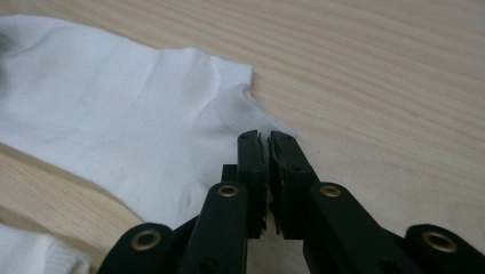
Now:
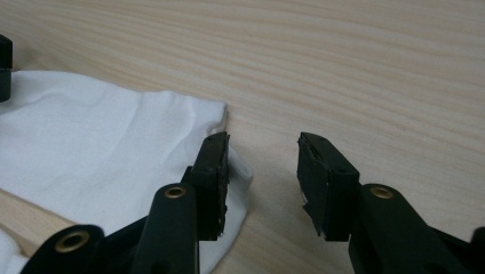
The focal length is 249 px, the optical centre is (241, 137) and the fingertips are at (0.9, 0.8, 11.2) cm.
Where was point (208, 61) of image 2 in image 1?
[219, 32]
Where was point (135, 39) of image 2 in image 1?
[138, 1]
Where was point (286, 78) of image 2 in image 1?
[301, 57]
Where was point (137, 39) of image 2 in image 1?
[140, 2]
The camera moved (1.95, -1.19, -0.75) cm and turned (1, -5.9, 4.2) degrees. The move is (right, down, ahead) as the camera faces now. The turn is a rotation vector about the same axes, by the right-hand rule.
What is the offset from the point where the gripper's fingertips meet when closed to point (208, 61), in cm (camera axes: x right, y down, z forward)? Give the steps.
Same point in image 1: (219, 32)
Lens distortion: small
With the camera's turn undone = (219, 32) rotated by (-1, 5.9, -4.2) degrees = (237, 39)
Parallax in x = 237 - 208 = 29 px
Pixels from centre = 237 - 241 = -4 px
Depth = (focal length * move right - pixels from centre * move ahead) / parallax = (249 * 1.95 - (-4) * (-0.75)) / 29 = (485.55 - 3) / 29 = 482.55 / 29 = 16.6 cm
Right of the camera = (x - centre x) * depth / focal length = (208 - 241) * 16.6 / 249 = -2.2 cm
Down from the camera = (y - centre y) * depth / focal length = (61 - 137) * 16.6 / 249 = -5.1 cm
Offset = (right, down, depth) - fingertips = (-2.2, -5.1, 16.6) - (0.9, 0.8, 11.2) = (-3.1, -5.9, 5.4) cm
Between the fingers? no
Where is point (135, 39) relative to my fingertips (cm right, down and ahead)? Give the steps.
Same point in image 1: (138, 1)
Lens distortion: small
With the camera's turn undone = (138, 1) rotated by (-1, 5.9, -4.2) degrees = (159, 18)
Parallax in x = 159 - 135 = 24 px
Pixels from centre = 159 - 241 = -82 px
Depth = (focal length * move right - pixels from centre * move ahead) / parallax = (249 * 1.95 - (-82) * (-0.75)) / 24 = (485.55 - 61.5) / 24 = 424.05 / 24 = 17.7 cm
Right of the camera = (x - centre x) * depth / focal length = (135 - 241) * 17.7 / 249 = -7.5 cm
Down from the camera = (y - centre y) * depth / focal length = (39 - 137) * 17.7 / 249 = -7.0 cm
Offset = (right, down, depth) - fingertips = (-7.5, -7.0, 17.7) - (0.9, 0.8, 11.2) = (-8.4, -7.8, 6.5) cm
Between the fingers? no
